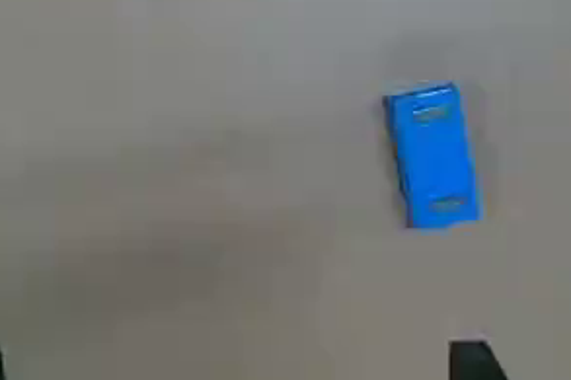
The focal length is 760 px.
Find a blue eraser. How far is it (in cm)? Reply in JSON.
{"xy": [425, 119], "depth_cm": 58.5}
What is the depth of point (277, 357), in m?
0.627
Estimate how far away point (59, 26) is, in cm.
60.9
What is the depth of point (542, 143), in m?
0.618
